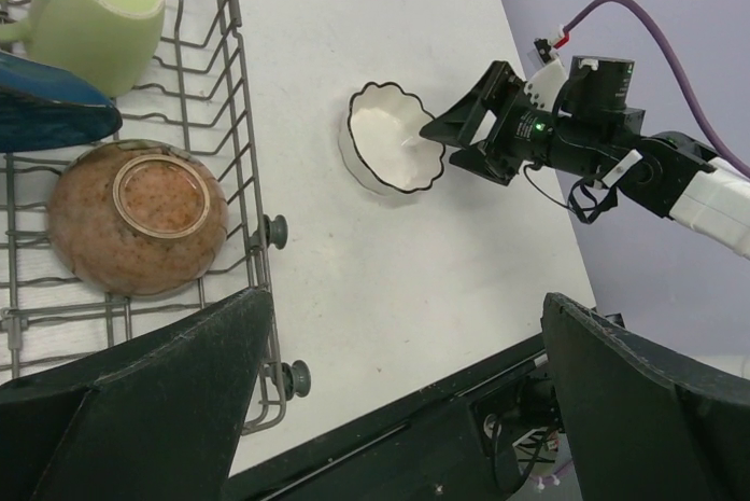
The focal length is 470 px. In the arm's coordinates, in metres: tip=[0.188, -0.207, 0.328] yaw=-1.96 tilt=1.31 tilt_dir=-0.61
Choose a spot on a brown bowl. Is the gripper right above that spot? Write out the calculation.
Brown bowl: at (136, 202)
Going straight down, the gripper lands at: (168, 368)
Error right in the image: about -0.057 m
Error up in the image: about 0.106 m
Image right, in the arm's axes = (cos(yaw), sin(yaw)) = (cos(-1.96), sin(-1.96)) = (-0.379, -0.925)
Image up, in the arm's axes = (-sin(yaw), cos(yaw)) = (0.925, -0.379)
Move = error right * image right + error up * image up = -0.057 * (-0.379, -0.925) + 0.106 * (0.925, -0.379) = (0.120, 0.013) m
New position = tip + move = (0.188, -0.207) + (0.120, 0.013) = (0.308, -0.194) m
Length of the move = sqrt(0.120^2 + 0.013^2) = 0.121 m
Lined up (within 0.02 m)? 0.121 >= 0.02, so no
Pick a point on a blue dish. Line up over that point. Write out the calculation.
Blue dish: at (25, 124)
Going straight down, the gripper lands at: (168, 368)
Error right in the image: about -0.128 m
Error up in the image: about 0.140 m
Image right, in the arm's axes = (cos(yaw), sin(yaw)) = (cos(-1.96), sin(-1.96)) = (-0.379, -0.925)
Image up, in the arm's axes = (-sin(yaw), cos(yaw)) = (0.925, -0.379)
Move = error right * image right + error up * image up = -0.128 * (-0.379, -0.925) + 0.140 * (0.925, -0.379) = (0.178, 0.065) m
New position = tip + move = (0.188, -0.207) + (0.178, 0.065) = (0.366, -0.142) m
Length of the move = sqrt(0.178^2 + 0.065^2) = 0.189 m
Lined up before moving (within 0.02 m)? 0.189 >= 0.02, so no
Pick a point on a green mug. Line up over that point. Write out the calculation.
Green mug: at (88, 31)
Going straight down, the gripper lands at: (168, 368)
Error right in the image: about -0.110 m
Error up in the image: about 0.216 m
Image right, in the arm's axes = (cos(yaw), sin(yaw)) = (cos(-1.96), sin(-1.96)) = (-0.379, -0.925)
Image up, in the arm's axes = (-sin(yaw), cos(yaw)) = (0.925, -0.379)
Move = error right * image right + error up * image up = -0.110 * (-0.379, -0.925) + 0.216 * (0.925, -0.379) = (0.241, 0.020) m
New position = tip + move = (0.188, -0.207) + (0.241, 0.020) = (0.429, -0.187) m
Length of the move = sqrt(0.241^2 + 0.020^2) = 0.242 m
Lined up before moving (within 0.02 m)? 0.242 >= 0.02, so no
